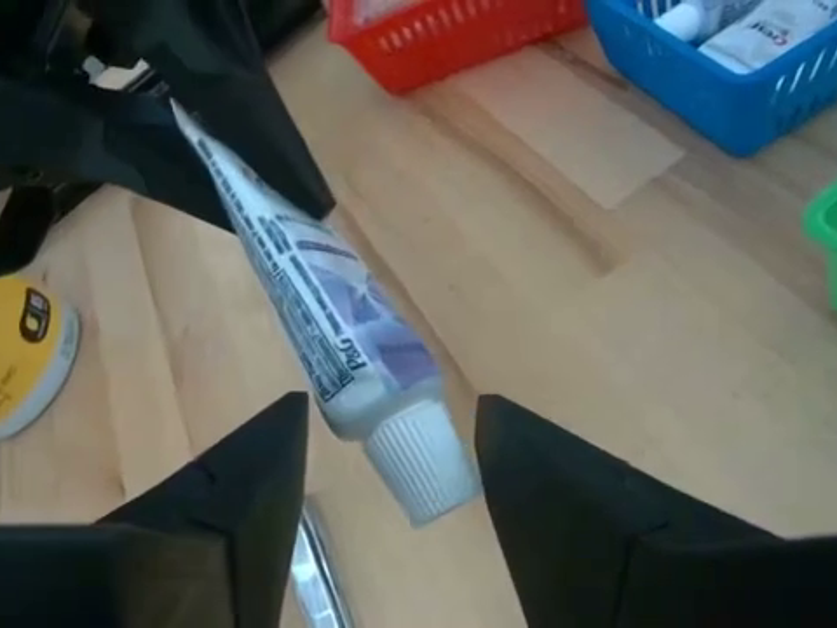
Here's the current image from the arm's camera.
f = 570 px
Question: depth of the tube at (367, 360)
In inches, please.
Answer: Somewhere near 3.9in.

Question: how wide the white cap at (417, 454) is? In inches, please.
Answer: That'd be about 0.6in.

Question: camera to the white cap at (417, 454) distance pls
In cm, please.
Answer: Roughly 9.8cm.

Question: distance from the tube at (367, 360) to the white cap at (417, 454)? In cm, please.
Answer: Estimated: 1.9cm.

